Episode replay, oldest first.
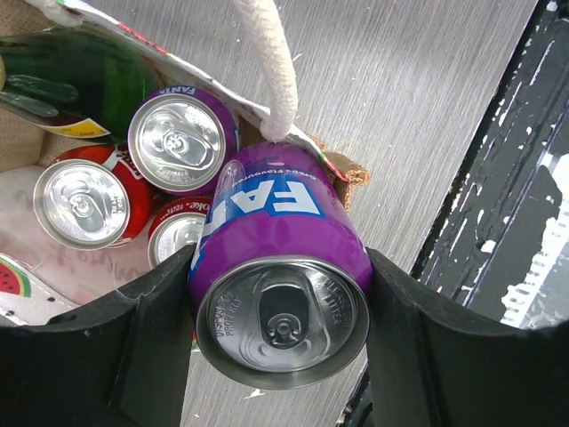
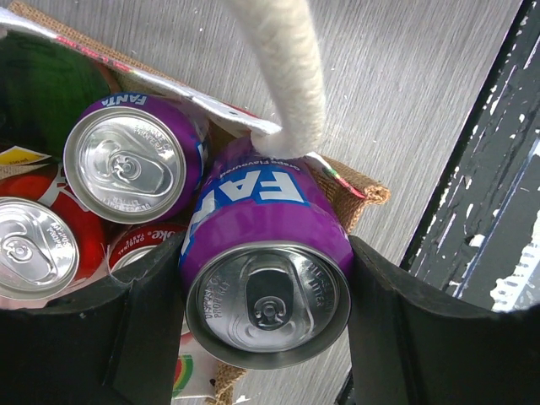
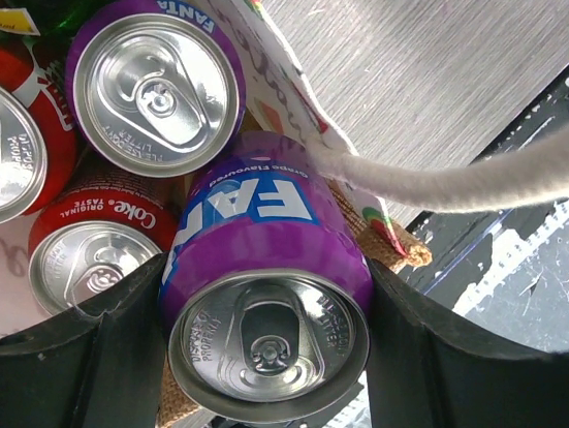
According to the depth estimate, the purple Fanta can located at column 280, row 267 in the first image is 10.1 cm from the camera.
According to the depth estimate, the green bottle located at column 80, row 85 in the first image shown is 18.2 cm from the camera.
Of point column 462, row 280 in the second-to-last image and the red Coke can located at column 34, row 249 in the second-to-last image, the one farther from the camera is point column 462, row 280 in the second-to-last image.
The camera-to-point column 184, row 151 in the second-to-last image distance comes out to 15.2 cm.
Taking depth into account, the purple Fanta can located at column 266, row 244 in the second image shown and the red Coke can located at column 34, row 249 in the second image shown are 12.5 cm apart.
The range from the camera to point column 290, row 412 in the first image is 38.2 cm.
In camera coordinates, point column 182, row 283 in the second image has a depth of 11.4 cm.
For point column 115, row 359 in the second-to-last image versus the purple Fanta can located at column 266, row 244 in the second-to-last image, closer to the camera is point column 115, row 359 in the second-to-last image.
